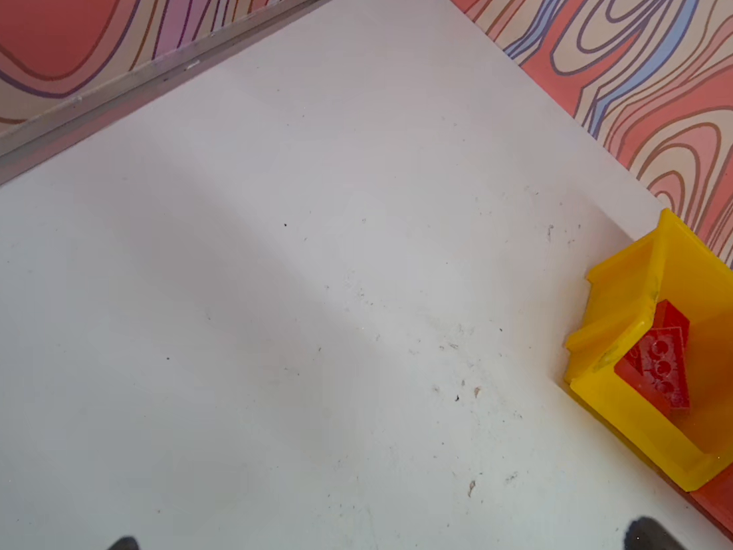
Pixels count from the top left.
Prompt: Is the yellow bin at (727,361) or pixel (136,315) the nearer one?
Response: pixel (136,315)

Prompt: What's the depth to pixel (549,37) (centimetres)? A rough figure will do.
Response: roughly 59 centimetres

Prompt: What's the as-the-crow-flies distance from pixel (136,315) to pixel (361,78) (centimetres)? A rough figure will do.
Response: roughly 30 centimetres

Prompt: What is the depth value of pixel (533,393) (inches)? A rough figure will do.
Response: roughly 14 inches

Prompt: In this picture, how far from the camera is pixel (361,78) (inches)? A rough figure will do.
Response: roughly 17 inches

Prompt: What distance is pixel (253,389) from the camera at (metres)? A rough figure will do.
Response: roughly 0.26 metres

